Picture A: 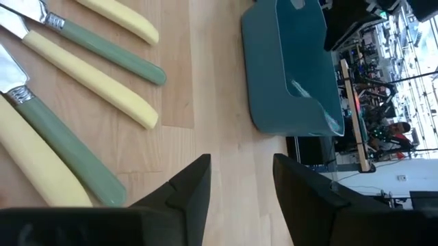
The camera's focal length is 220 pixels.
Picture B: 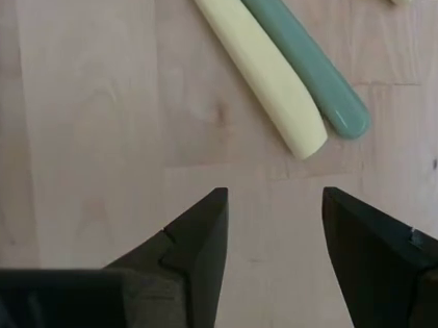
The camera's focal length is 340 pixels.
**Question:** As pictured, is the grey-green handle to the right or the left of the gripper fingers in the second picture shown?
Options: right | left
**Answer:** right

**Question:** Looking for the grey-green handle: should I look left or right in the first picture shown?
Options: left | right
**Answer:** left

